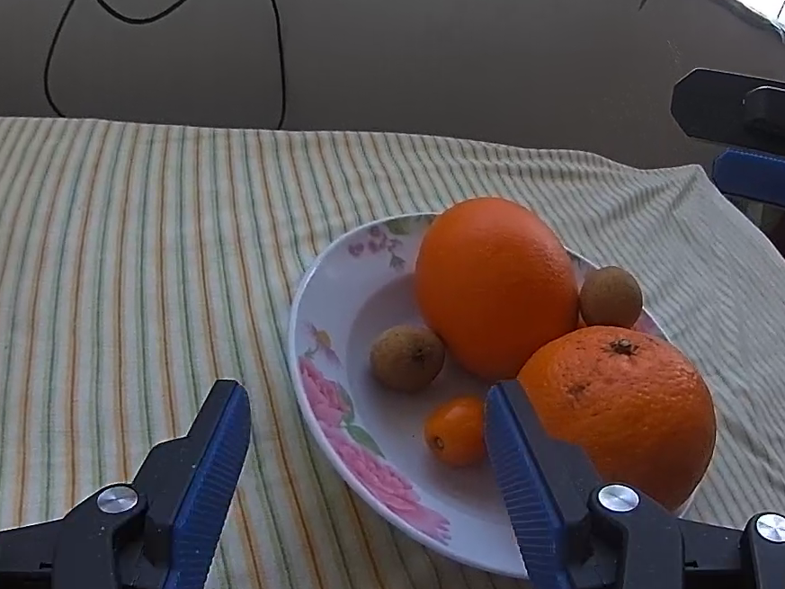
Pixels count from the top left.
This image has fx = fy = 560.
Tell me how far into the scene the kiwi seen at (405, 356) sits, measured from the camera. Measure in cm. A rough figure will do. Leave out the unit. 20
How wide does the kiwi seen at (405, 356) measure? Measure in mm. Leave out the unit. 28
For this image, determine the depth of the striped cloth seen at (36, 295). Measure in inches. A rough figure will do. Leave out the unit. 8
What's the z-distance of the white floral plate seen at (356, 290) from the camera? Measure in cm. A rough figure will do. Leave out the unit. 23
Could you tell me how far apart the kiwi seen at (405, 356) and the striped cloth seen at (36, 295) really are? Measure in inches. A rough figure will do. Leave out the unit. 6
